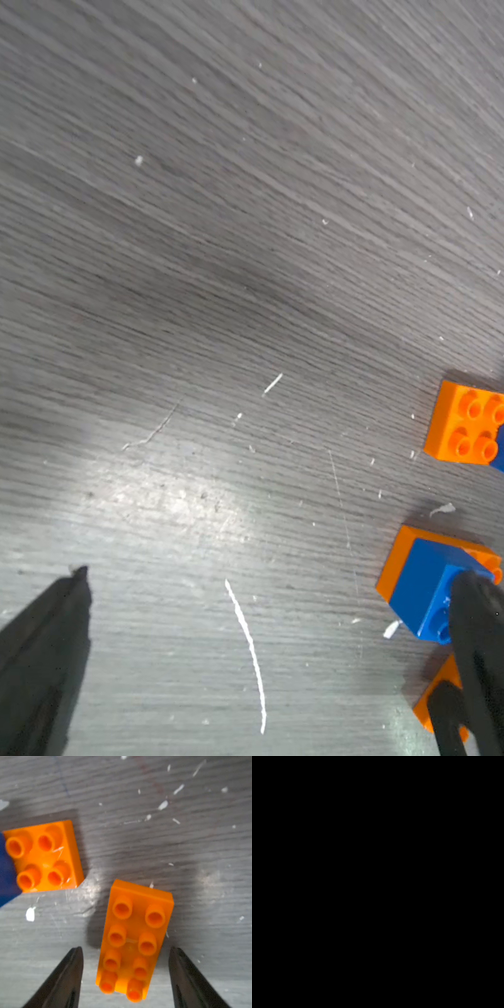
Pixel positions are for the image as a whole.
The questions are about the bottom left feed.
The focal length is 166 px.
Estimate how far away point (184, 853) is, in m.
0.080
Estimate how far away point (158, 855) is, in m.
0.082
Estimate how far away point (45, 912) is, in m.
0.102
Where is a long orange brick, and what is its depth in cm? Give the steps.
Location: (137, 937)
Edge pixels: (117, 992), (145, 886)
Apparent span = √((145 − 117)² + (992 − 886)²) = 110 px
Actual span ≈ 6.0 cm
Depth = focal length × actual span ÷ apparent span = 166 × 6.0 ÷ 110 = 9.1 cm
